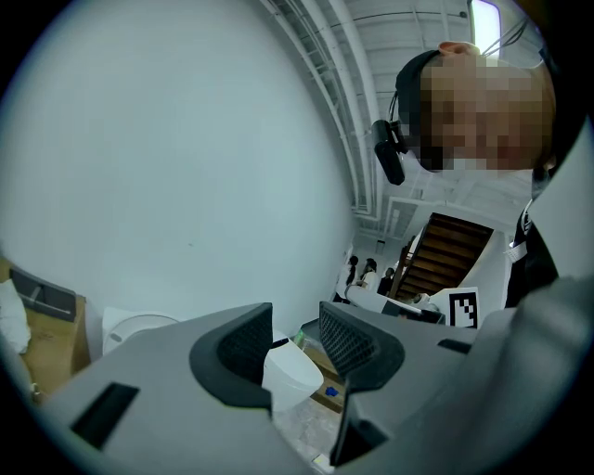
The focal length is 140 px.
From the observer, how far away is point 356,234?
126.83 inches

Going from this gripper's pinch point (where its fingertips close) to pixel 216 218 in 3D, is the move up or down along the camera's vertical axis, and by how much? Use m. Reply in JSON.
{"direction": "up", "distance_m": 0.149}

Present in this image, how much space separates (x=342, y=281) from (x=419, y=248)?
1.722 metres

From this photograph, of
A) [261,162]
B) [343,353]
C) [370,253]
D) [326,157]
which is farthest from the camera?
[370,253]

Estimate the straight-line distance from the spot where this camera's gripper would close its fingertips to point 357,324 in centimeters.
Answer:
5.3

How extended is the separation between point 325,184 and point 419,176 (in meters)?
1.417

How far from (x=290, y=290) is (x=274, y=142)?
1316mm

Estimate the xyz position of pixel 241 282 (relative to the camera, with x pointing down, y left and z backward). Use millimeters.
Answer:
(303, 360, -879)

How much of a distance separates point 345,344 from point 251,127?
0.943 meters

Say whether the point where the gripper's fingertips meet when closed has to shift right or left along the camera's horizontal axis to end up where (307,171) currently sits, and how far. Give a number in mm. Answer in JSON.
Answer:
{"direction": "right", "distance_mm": 97}

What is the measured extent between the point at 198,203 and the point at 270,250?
0.601m

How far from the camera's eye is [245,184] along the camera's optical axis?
0.743 meters

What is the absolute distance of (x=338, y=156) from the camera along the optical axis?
1.577 metres

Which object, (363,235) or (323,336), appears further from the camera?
(363,235)

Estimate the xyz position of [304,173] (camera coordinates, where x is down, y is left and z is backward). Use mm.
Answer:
(-544, -78, -1144)

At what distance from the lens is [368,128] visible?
42.65 inches

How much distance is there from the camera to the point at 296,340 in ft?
5.129

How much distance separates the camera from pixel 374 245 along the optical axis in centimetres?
348.7

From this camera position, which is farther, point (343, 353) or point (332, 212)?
point (332, 212)

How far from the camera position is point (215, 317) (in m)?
0.067

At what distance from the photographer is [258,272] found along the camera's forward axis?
98.7 cm

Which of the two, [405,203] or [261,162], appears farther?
[405,203]

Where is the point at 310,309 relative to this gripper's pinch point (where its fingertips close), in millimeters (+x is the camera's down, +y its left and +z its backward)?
(1061, -217, -1906)

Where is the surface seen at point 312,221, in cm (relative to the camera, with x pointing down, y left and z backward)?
(-16.3, -16.9, -142.2)

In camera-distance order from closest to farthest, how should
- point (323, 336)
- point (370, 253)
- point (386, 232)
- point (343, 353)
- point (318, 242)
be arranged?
point (343, 353), point (323, 336), point (318, 242), point (386, 232), point (370, 253)

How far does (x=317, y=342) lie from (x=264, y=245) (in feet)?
5.696

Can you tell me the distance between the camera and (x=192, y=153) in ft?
1.574
